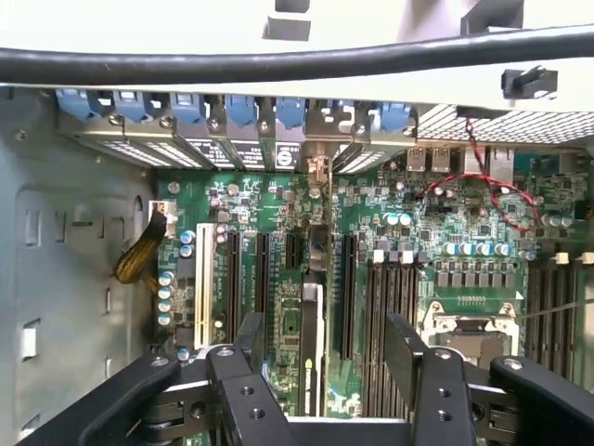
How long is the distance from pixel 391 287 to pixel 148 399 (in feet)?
0.677

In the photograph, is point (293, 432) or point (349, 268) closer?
point (293, 432)

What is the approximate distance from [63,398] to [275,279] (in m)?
0.141

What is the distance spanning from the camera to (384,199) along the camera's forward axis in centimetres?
26.7

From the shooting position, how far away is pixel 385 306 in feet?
0.871

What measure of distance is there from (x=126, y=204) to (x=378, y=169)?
0.172 meters

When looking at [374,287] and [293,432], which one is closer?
[293,432]

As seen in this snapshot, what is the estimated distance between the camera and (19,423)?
0.133m

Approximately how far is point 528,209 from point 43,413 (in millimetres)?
319

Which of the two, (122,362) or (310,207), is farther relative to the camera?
(310,207)

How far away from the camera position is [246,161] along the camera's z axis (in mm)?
218

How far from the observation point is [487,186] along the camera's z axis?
10.67 inches

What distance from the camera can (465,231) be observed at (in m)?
0.271

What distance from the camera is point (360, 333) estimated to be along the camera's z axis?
268 millimetres

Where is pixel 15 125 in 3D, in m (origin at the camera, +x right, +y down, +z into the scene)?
(-0.097, -0.035, 0.124)

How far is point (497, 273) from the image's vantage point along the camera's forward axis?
27.1 centimetres

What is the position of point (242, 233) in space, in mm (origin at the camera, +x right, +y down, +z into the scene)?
(-38, 5, 262)

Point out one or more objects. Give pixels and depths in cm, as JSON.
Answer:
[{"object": "motherboard", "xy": [446, 242], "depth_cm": 27.0}, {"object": "gpu", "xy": [312, 315], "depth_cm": 18.9}]
